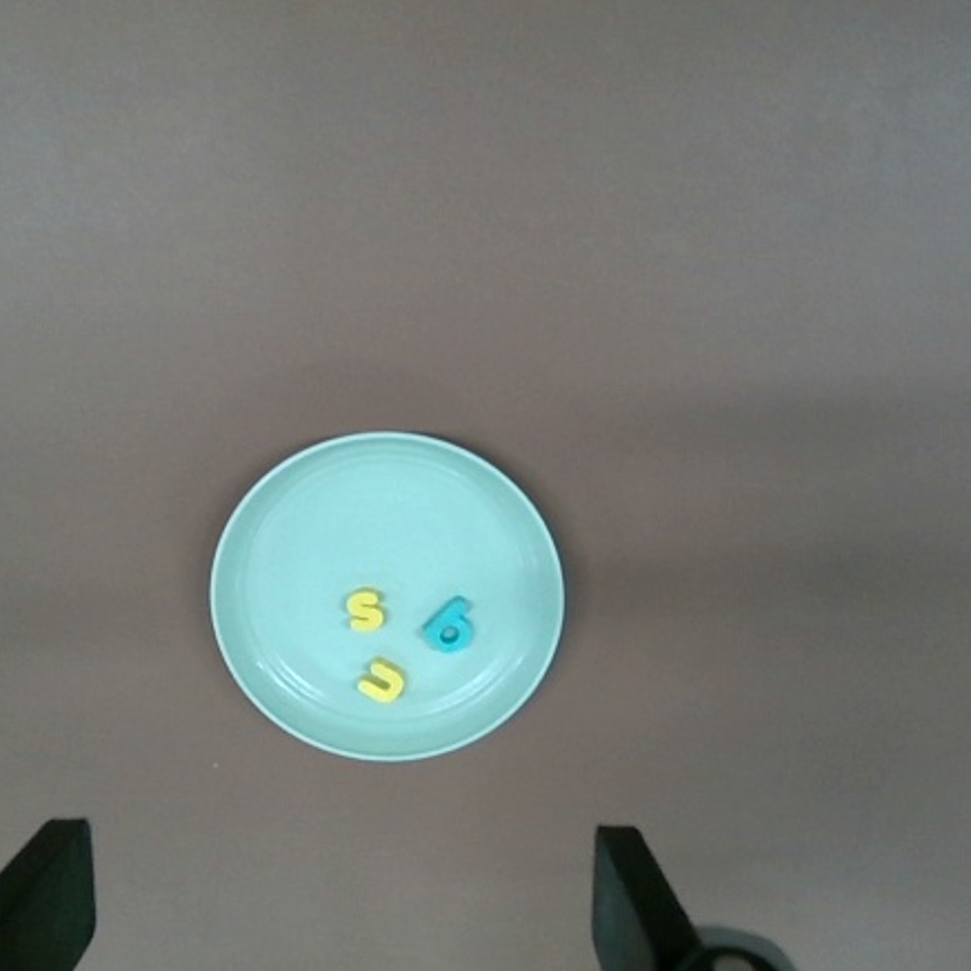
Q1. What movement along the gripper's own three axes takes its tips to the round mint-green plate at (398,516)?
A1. right by 0.9 cm, up by 3.1 cm, forward by 32.8 cm

